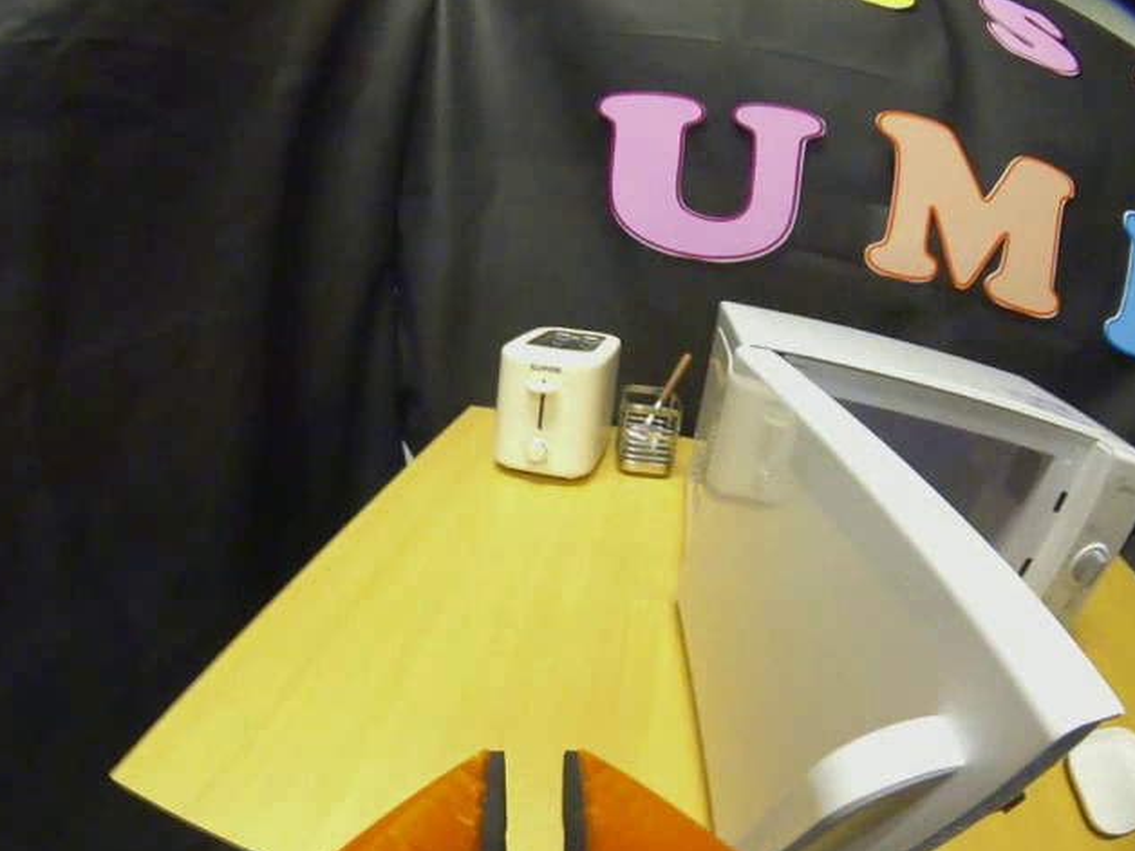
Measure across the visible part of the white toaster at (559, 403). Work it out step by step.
True size: about 13.4 cm
Opposite edges: (497, 395), (614, 410)
Size in pixels = sqrt((614 - 497)^2 + (410 - 395)^2) = 118 px
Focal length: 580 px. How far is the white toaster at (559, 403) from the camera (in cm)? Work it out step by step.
Depth = focal length * true size / size in pixels = 580 * 13.4 / 118 = 65.9 cm
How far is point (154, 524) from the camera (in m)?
0.52
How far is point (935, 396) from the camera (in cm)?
35.5
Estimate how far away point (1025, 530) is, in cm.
38.1
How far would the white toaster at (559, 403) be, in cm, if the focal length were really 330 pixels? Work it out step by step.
Depth = focal length * true size / size in pixels = 330 * 13.4 / 118 = 37.5 cm
